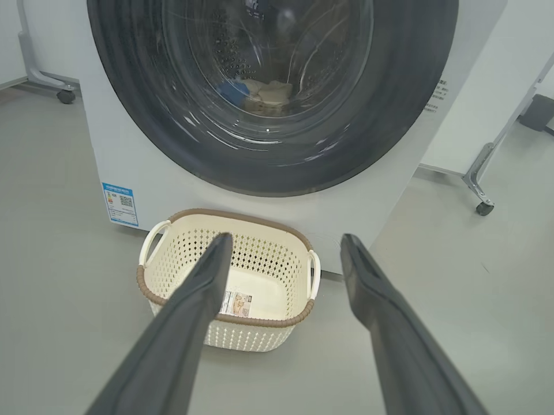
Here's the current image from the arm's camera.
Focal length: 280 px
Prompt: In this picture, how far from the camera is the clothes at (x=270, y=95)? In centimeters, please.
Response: 49.6 centimeters or so.

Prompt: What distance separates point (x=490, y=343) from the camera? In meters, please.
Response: Estimated at 0.627 meters.

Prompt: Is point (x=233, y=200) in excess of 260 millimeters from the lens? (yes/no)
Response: Yes

